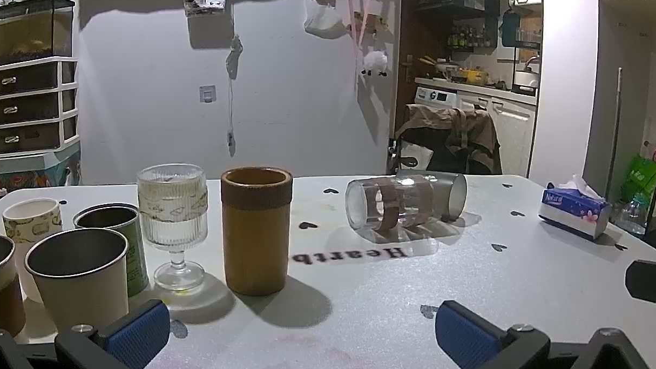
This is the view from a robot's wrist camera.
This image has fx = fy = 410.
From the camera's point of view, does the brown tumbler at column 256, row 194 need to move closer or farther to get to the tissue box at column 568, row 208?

Farther

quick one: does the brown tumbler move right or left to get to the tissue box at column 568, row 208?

Right

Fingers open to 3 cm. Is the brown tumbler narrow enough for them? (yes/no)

No

